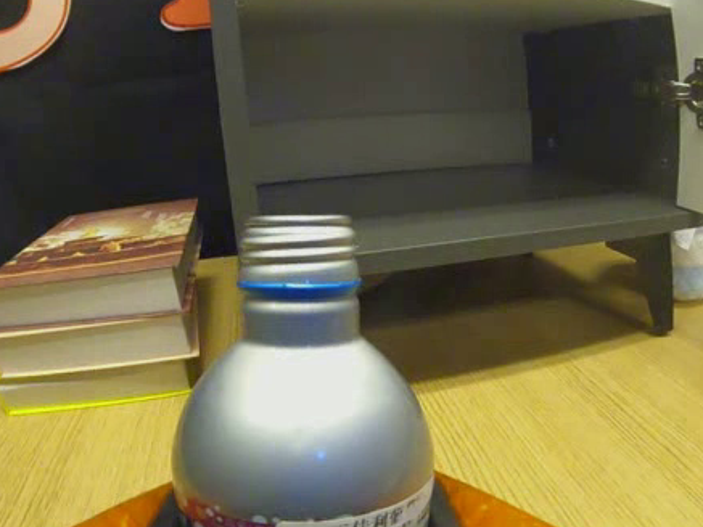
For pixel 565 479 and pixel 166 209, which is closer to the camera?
pixel 565 479

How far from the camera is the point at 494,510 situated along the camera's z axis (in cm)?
11.7

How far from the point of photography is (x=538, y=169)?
0.545 m

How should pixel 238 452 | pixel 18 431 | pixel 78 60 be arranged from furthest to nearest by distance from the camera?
pixel 78 60, pixel 18 431, pixel 238 452

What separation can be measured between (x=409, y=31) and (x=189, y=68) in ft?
1.158

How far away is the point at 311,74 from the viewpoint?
20.73 inches

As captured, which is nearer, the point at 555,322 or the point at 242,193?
the point at 242,193

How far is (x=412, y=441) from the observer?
4.24 inches

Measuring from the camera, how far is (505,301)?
519 millimetres

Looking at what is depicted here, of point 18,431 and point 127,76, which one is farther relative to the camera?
point 127,76

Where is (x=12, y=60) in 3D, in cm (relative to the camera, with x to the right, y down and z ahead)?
(-53.1, -37.2, 62.7)

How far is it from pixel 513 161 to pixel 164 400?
49.6 cm

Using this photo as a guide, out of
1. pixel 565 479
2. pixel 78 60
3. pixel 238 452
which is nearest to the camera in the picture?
pixel 238 452

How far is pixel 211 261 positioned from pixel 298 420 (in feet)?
2.138

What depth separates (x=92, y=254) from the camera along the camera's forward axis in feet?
1.292

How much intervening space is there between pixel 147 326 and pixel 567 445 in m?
0.325

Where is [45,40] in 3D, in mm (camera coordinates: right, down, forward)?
(-469, -400, 631)

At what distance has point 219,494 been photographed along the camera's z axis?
0.096 metres

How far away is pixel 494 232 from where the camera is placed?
33.7 cm

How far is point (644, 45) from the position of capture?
1.191ft

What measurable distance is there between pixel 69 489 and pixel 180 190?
57.9cm

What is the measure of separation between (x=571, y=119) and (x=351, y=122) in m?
0.246

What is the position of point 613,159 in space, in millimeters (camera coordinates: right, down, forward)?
(259, -113, 449)
